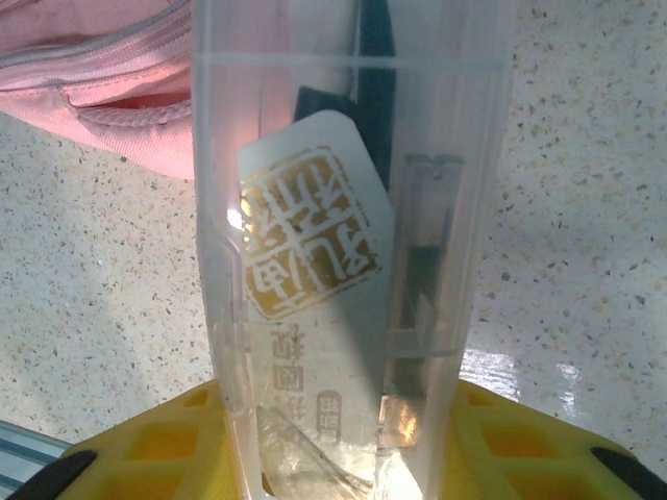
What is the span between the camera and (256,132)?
0.063 m

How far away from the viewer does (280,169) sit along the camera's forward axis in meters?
0.062

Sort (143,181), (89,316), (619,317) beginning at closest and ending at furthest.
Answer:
(619,317), (143,181), (89,316)

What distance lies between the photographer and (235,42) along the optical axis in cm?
6.3

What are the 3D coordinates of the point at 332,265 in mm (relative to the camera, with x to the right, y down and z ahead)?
(0, 2, 65)

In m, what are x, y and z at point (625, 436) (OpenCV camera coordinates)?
(0.121, 0.076, 0.168)

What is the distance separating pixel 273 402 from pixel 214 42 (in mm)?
62

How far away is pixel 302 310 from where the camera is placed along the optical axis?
0.221 ft

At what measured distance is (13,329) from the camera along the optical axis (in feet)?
0.885

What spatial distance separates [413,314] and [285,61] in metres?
0.045

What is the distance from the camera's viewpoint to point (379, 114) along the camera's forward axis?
0.062 metres

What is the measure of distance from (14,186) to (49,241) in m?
0.041

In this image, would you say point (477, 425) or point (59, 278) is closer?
point (477, 425)

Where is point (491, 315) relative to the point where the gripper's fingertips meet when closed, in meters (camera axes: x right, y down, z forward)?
(0.067, -0.008, 0.084)

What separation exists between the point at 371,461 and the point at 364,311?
0.102ft

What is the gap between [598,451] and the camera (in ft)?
0.202

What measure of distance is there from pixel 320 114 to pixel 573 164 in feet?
0.452

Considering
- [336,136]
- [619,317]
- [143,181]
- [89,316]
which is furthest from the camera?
[89,316]

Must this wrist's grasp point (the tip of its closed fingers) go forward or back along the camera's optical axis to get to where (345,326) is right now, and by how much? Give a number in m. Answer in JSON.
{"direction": "back", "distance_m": 0.025}

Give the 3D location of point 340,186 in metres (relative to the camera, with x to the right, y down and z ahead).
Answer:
(0.001, -0.010, 0.062)

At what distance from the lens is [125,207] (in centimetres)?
22.7

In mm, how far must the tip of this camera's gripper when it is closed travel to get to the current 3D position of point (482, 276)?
106

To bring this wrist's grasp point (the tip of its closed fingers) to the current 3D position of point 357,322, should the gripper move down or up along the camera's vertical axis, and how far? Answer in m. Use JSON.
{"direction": "up", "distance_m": 0.023}

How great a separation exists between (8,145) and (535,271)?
30.1 centimetres

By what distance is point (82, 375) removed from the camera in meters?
0.256

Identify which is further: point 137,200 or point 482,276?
point 137,200

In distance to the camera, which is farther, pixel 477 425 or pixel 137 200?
pixel 137 200
